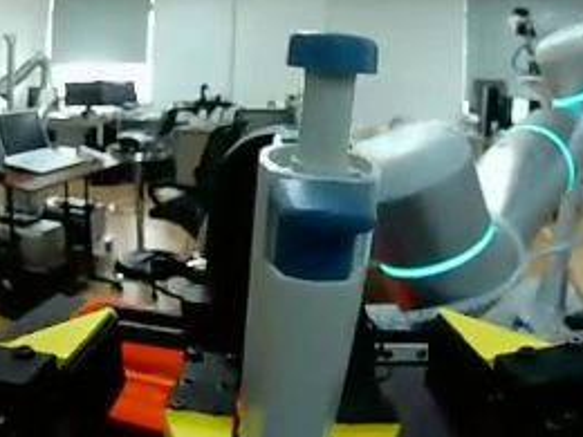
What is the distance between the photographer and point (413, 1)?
183.06 inches

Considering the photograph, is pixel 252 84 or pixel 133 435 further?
pixel 252 84

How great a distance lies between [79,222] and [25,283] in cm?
51.8

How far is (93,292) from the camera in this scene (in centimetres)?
241.9

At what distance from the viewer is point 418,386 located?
0.616 metres

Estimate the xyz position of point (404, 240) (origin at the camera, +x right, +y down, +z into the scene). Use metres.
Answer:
(0.084, 0.018, 0.347)

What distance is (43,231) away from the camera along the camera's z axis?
241.2 cm

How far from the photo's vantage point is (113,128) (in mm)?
5122

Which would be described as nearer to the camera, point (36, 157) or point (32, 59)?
point (36, 157)

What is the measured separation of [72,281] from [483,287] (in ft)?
8.434

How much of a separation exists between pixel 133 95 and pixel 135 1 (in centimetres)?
117.4

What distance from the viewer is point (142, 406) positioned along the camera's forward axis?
48.7 centimetres

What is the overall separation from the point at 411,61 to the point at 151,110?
3.037 metres

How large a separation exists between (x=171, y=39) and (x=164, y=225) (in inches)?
106.24

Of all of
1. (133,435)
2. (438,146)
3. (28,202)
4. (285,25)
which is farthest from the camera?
(285,25)

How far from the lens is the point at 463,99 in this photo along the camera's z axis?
489.0cm

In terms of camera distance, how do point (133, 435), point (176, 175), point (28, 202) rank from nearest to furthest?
1. point (133, 435)
2. point (28, 202)
3. point (176, 175)

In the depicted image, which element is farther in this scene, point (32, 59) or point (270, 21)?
point (270, 21)

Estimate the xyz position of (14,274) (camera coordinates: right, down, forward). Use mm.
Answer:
(-1459, 351, 2230)

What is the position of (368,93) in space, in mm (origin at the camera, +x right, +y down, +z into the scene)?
(845, -1337, 4966)

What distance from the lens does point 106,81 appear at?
212.04 inches

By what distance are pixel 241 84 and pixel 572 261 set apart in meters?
3.831

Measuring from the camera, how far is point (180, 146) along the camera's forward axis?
13.008 feet
